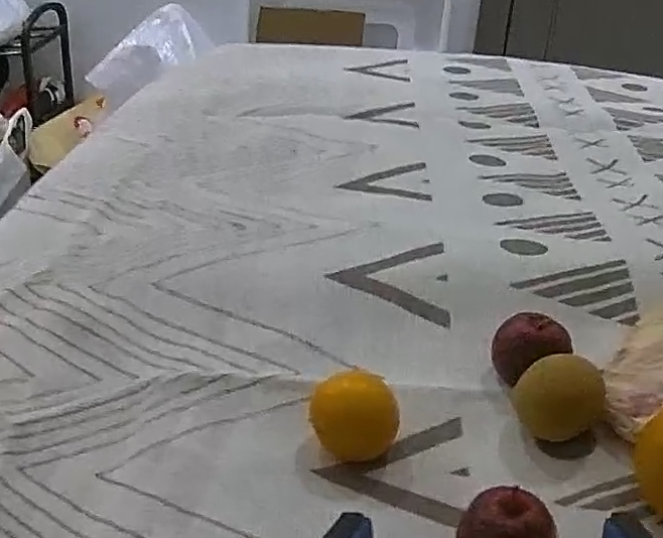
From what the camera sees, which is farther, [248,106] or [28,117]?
[28,117]

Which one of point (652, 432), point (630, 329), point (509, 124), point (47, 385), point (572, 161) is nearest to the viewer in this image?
point (652, 432)

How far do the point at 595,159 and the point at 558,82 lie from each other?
0.128m

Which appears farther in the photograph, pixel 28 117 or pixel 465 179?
pixel 28 117

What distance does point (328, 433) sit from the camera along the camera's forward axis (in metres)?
0.197

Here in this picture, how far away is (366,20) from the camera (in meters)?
1.642

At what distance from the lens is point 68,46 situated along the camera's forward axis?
1724mm

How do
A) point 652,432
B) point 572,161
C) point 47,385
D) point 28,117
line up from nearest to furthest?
point 652,432 < point 47,385 < point 572,161 < point 28,117

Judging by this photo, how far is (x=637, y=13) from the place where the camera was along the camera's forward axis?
1566 mm

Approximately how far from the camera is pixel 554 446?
0.680 feet

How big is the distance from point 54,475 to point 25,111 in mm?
1504

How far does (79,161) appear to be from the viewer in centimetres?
36.5

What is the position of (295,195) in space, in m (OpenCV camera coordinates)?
(-0.016, -0.032, 0.327)

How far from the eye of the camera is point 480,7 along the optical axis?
161.4cm

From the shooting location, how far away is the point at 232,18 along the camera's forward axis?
1692mm

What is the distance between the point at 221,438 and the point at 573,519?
0.330 ft

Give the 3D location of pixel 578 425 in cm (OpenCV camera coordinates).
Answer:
(6.9, 4.4, 20.0)

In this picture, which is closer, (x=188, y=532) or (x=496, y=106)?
(x=188, y=532)

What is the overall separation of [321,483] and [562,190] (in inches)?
8.11

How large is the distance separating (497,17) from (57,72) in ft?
3.506

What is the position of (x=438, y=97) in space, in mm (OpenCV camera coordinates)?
(61, -103, 437)

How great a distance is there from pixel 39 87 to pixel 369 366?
1.747m

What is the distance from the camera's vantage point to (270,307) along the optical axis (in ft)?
0.843
